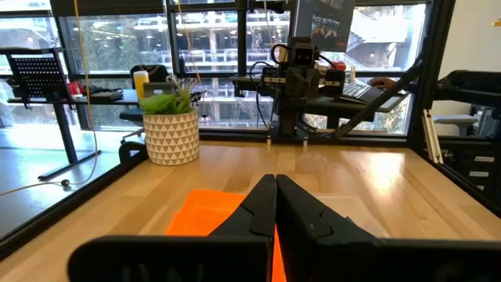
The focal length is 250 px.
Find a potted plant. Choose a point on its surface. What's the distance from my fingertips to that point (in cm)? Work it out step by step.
Where the fingertips would meet: pixel (276, 187), depth ~ 11.0 cm
Potted plant: pixel (169, 116), depth ~ 58.3 cm
Ahead = object depth - fingertip depth = 58.3 - 11.0 = 47.3 cm
Right of the fingertips ~ -20.2 cm
Down from the fingertips ~ -8.2 cm
Distance = sqrt(ahead**2 + right**2 + down**2) = sqrt(47.3**2 + (-20.2)**2 + (-8.2)**2) = 52.1 cm
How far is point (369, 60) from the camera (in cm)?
278.6
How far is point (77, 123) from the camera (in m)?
3.759
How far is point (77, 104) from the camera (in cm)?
219.2
